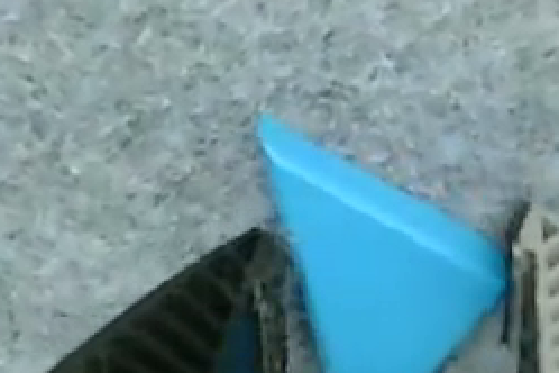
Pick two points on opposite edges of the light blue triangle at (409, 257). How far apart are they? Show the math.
Physical size ≈ 2.2 cm
Edges: (304, 287), (483, 237)
Size in the image = √((483 − 304)² + (287 − 237)²) = 186 px
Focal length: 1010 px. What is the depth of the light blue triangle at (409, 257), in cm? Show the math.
Depth = focal length × physical size ÷ size in the image = 1010 × 2.2 ÷ 186 = 11.9 cm
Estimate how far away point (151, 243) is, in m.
0.127
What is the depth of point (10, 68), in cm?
11.9
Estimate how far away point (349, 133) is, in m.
0.121
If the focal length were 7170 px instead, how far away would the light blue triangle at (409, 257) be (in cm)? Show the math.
Depth = focal length × physical size ÷ size in the image = 7170 × 2.2 ÷ 186 = 84.8 cm
